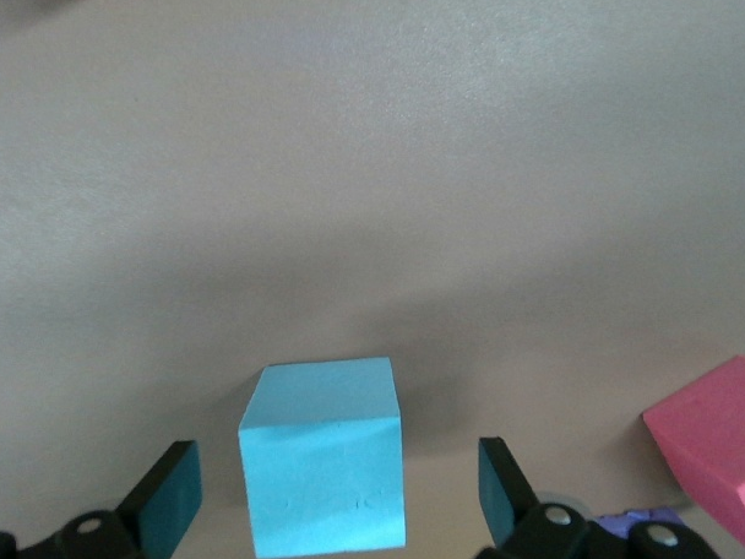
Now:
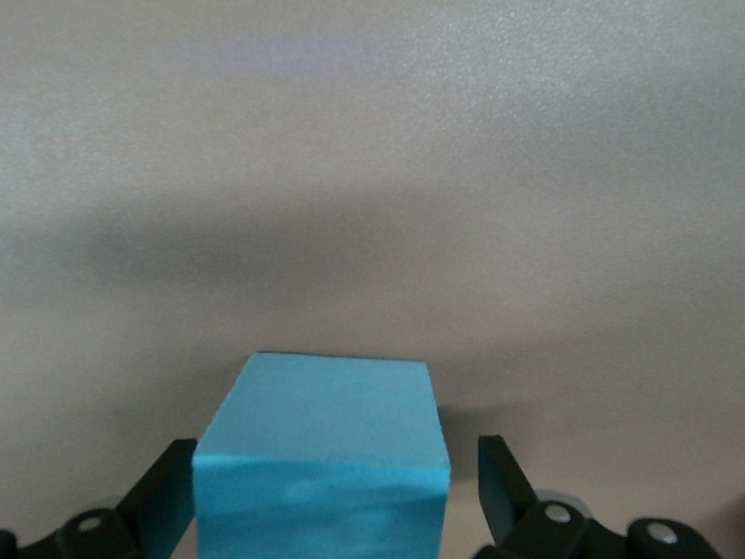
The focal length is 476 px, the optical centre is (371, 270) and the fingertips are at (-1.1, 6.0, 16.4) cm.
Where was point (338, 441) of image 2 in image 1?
[330, 410]
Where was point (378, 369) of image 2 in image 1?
[354, 365]
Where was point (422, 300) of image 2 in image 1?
[380, 312]
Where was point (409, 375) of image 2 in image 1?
[377, 367]
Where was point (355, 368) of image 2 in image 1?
[339, 366]
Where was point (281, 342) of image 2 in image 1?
[284, 356]
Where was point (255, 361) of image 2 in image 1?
[268, 371]
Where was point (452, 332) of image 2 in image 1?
[404, 332]
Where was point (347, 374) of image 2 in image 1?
[333, 371]
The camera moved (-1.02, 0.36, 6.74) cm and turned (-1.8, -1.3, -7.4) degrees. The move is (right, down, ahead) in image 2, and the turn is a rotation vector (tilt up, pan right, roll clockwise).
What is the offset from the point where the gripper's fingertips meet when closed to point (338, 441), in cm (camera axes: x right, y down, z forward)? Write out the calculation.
In image 1: (330, 410)
Lens distortion: small
With the camera's turn undone = (330, 410) rotated by (1.8, 1.3, 7.4) degrees = (325, 388)
Shift in y = 388 − 441 = -53 px
Pixels from centre = 388 − 270 = 118 px
Depth = (focal length × move down − pixels from centre × move ahead) / shift = (476 × 0.36 − 118 × 6.74) / (-53) = (171.36 − 795.32) / (-53) = -623.96 / (-53) = 11.8 cm
Right of the camera = (x − centre x) × depth / focal length = (338 − 371) × 11.8 / 476 = -0.8 cm
Down from the camera = (y − centre y) × depth / focal length = (441 − 270) × 11.8 / 476 = 4.2 cm
Offset = (right, down, depth) − fingertips = (-0.8, 4.2, 11.8) − (-1.1, 6.0, 16.4) = (0.3, -1.8, -4.6) cm
Between the fingers? no
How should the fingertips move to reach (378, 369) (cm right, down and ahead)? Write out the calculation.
In image 1: (354, 365)
Lens distortion: small
With the camera's turn undone = (354, 365) rotated by (1.8, 1.3, 7.4) degrees = (354, 347)
Shift in x = 354 − 378 = -24 px
Pixels from centre = 354 − 371 = -17 px
Depth = (focal length × move right − pixels from centre × move ahead) / shift = (476 × (-1.02) − (-17) × 6.74) / (-24) = (-485.52 − (-114.58)) / (-24) = -370.94 / (-24) = 15.5 cm
Right of the camera = (x − centre x) × depth / focal length = (378 − 371) × 15.5 / 476 = 0.2 cm
Down from the camera = (y − centre y) × depth / focal length = (369 − 270) × 15.5 / 476 = 3.2 cm
Offset = (right, down, depth) − fingertips = (0.2, 3.2, 15.5) − (-1.1, 6.0, 16.4) = (1.3, -2.8, -0.9) cm
Between the fingers? no
